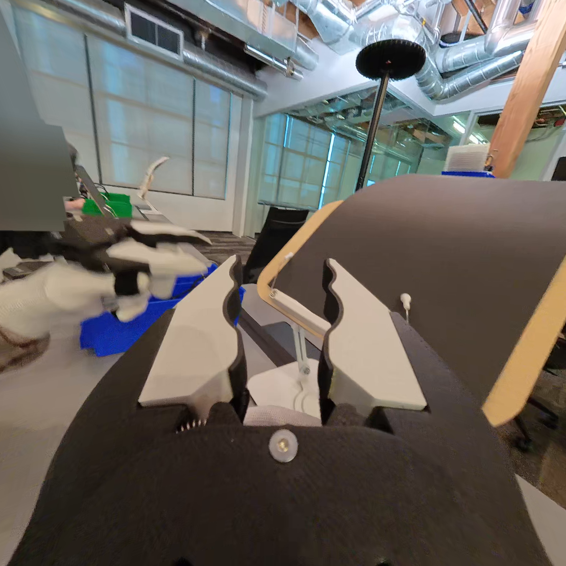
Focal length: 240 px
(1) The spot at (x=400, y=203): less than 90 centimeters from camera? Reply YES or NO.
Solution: YES
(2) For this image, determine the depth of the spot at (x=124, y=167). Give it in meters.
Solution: approximately 4.20 meters
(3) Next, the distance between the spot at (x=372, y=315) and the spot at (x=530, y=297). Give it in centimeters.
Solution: approximately 24 centimeters
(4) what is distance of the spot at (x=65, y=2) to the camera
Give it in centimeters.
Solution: approximately 273 centimeters
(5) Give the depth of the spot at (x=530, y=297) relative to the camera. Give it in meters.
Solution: approximately 0.22 meters
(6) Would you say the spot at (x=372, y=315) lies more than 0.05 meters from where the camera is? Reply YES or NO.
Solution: YES
